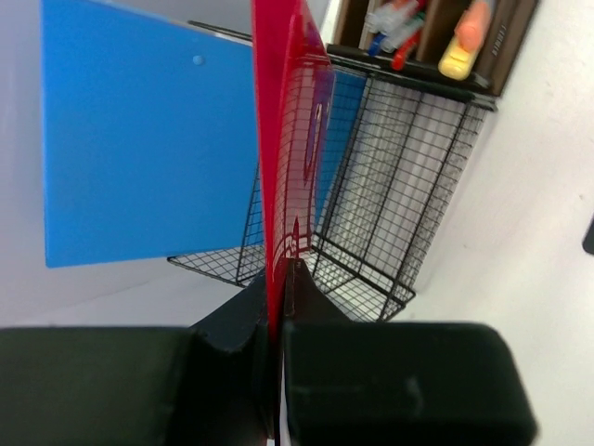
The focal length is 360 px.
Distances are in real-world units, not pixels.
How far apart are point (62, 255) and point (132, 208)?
0.247 feet

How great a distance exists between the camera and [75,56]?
0.260 meters

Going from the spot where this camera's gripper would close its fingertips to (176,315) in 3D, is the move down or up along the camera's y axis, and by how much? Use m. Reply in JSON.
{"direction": "down", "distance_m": 0.104}

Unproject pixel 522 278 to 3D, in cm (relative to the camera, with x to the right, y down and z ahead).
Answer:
(24.7, 5.6, 39.9)

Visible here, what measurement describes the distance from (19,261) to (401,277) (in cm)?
44.9

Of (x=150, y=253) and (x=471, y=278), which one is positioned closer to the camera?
(x=150, y=253)

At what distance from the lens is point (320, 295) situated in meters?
0.103

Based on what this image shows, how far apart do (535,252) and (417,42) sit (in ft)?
0.824

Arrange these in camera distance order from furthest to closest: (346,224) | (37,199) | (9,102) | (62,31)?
1. (346,224)
2. (37,199)
3. (9,102)
4. (62,31)

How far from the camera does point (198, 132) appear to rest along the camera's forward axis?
34.6cm

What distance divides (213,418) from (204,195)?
1.151 ft

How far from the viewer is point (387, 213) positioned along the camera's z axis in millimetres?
489

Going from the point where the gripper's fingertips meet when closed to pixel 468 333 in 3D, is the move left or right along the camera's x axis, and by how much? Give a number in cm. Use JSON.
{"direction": "right", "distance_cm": 2.2}

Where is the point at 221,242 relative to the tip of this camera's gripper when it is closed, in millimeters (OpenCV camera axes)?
(-89, 2, 291)

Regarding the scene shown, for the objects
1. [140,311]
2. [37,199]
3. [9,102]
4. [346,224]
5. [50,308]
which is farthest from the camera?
[346,224]

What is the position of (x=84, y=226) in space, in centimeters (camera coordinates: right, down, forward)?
(-19.7, -0.2, 33.0)

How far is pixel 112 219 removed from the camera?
1.122 ft

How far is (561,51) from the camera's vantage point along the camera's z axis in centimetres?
33.8

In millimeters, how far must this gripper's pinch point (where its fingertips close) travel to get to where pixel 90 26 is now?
240

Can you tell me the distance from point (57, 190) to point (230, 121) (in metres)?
0.165

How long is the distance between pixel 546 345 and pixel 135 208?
0.460 m

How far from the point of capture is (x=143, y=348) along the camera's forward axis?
0.112ft

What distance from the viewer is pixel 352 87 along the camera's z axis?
1.437ft

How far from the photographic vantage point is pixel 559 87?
34.4 centimetres

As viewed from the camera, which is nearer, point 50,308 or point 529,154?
point 529,154

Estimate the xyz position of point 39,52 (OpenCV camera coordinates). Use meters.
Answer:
(-0.213, -0.143, 0.293)

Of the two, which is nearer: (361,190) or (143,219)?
(143,219)
